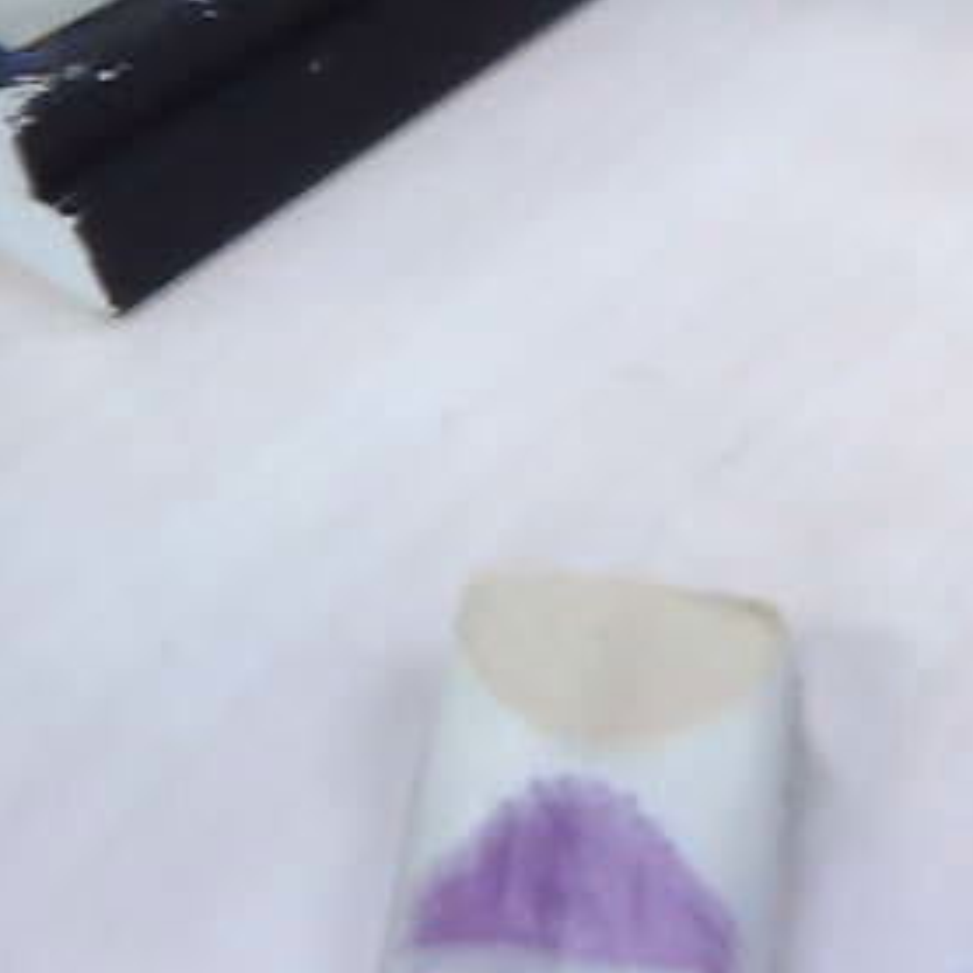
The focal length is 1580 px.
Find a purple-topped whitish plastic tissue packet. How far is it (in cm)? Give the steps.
Position in the image: (586, 915)
Endpoints: (408, 842), (778, 899)
Size in the image = √((778 - 408)² + (899 - 842)²) = 374 px
True size ≈ 5.0 cm
Distance = focal length · true size / size in the image = 1580 · 5.0 / 374 = 21.1 cm
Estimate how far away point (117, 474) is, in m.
0.32
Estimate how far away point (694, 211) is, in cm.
36.0
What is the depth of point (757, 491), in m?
0.30
